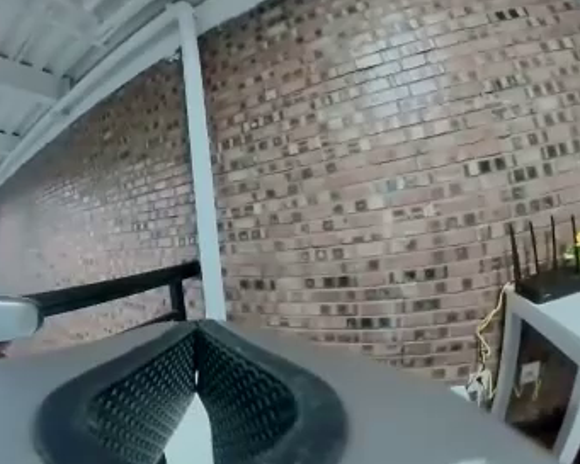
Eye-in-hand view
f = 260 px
* **depth of the spot at pixel <111, 199>:** 150.1 cm
* **the spot at pixel <77, 228> compared to the spot at pixel <153, 203>, nearer:** the spot at pixel <153, 203>
* **sensor-to-spot at pixel <305, 148> distance:** 112.8 cm
* **the spot at pixel <276, 155> distance from the spot at pixel <305, 148>:** 13.8 cm
* **3D dist the spot at pixel <77, 228> to the spot at pixel <153, 203>:** 98.8 cm
* **camera range to the spot at pixel <276, 155>:** 116.6 cm
